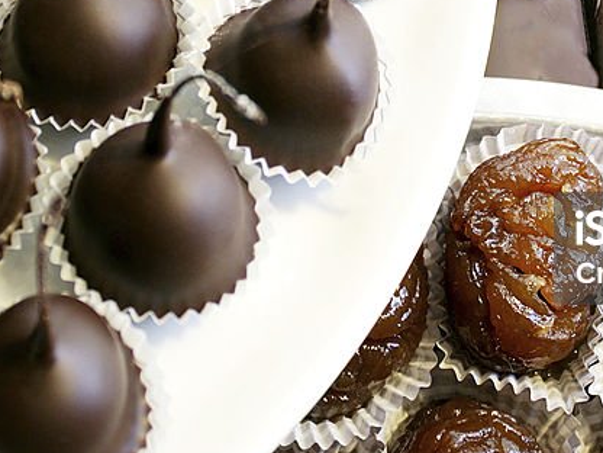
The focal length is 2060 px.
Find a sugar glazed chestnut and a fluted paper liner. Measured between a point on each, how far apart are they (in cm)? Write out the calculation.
Sugar glazed chestnut: at (522, 254), depth ≈ 31.7 cm
Fluted paper liner: at (461, 359), depth ≈ 33.0 cm
Difference in the image plane ≈ 2.0 cm
Depth difference = 33.0 − 31.7 = 1.3 cm
Distance = √(difference in the image plane² + depth difference²) = √(2.0² + 1.3²) = 2.4 cm
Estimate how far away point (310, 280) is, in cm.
28.0
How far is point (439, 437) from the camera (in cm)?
31.8
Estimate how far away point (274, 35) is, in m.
0.277
